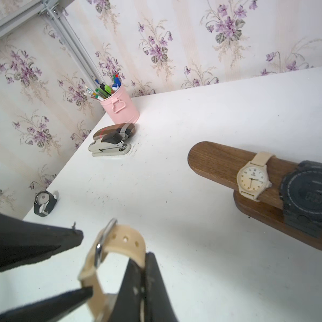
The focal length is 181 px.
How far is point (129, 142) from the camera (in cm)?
54.6
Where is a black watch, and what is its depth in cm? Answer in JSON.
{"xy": [44, 202], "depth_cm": 52.5}
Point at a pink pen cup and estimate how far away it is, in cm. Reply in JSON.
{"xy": [120, 109], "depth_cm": 55.8}
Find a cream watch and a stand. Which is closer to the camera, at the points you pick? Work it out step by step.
Cream watch: at (253, 178), depth ≈ 20.9 cm
Stand: at (212, 159), depth ≈ 25.9 cm
Comparison: 20.9 < 25.9
Closer: cream watch
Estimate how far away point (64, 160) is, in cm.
73.1
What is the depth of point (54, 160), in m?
0.70
